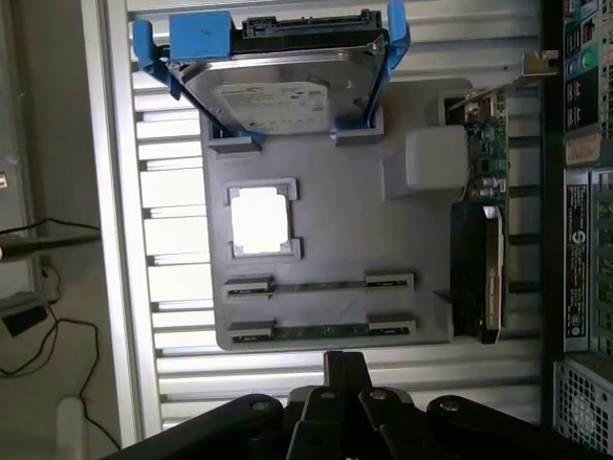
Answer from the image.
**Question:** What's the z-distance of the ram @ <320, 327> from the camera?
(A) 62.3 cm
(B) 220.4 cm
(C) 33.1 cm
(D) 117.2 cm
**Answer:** (C)

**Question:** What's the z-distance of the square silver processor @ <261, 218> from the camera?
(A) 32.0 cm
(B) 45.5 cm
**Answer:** (A)

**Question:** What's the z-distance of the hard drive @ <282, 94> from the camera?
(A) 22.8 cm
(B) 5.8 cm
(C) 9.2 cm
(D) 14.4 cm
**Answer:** (A)

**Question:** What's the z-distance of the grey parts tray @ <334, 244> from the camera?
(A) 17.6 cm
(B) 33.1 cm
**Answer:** (B)

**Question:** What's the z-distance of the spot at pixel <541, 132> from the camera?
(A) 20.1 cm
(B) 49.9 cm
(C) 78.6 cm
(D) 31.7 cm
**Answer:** (D)

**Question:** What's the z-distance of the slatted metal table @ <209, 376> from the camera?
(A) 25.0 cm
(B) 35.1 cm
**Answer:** (B)

